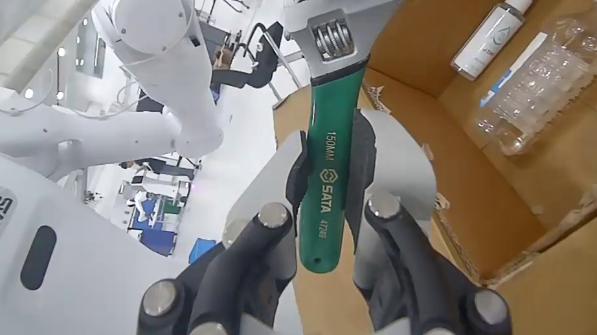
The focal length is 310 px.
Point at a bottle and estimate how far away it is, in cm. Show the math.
Location: (566, 59)
Endpoints: (535, 40), (583, 88)
Apparent span = sqrt((583 - 535)**2 + (88 - 40)**2) = 68 px
Real span ~ 6.4 cm
Distance from the camera = focal length * real span / apparent span = 310 * 6.4 / 68 = 29.2 cm
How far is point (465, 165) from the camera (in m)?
0.33
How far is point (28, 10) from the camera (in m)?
4.62
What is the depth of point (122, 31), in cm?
33.6
